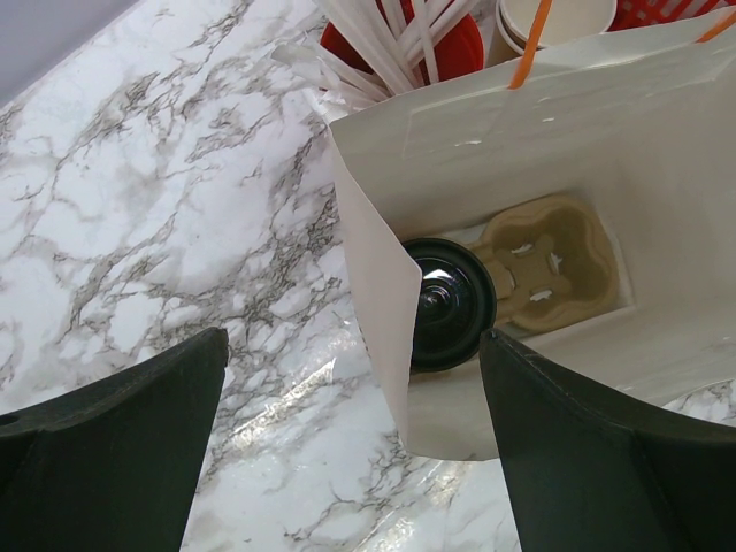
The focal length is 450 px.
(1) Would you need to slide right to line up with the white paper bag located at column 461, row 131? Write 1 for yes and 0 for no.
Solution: 1
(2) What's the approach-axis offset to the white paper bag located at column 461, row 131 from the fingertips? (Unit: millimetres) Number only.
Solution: 86
